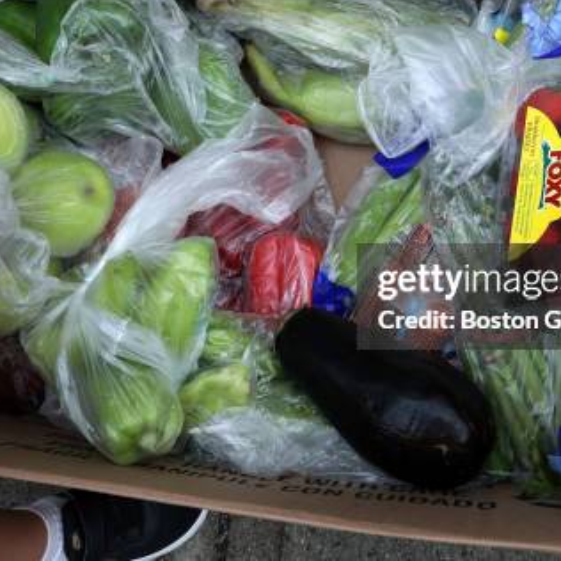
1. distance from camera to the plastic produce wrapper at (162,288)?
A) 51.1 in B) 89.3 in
A
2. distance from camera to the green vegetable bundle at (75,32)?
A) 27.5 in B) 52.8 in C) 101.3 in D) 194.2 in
B
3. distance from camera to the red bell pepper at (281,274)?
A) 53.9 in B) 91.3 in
A
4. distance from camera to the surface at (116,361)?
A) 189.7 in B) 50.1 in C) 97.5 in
B
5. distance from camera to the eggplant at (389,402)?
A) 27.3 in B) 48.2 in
B
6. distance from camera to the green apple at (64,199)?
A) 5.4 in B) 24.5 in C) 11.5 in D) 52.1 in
D
